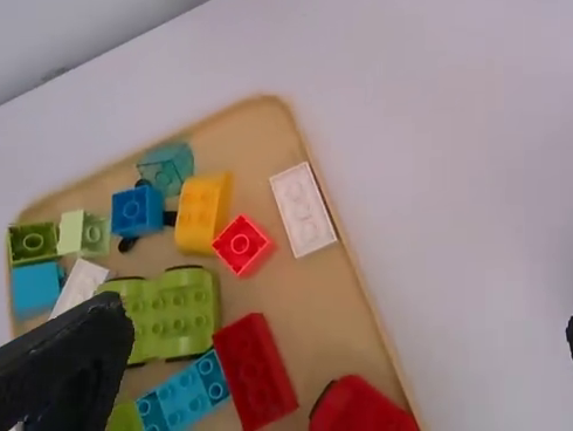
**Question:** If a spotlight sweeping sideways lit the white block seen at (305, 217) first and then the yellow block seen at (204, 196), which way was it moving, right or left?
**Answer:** left

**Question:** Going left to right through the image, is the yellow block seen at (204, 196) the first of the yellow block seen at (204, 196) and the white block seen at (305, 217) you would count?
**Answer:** yes

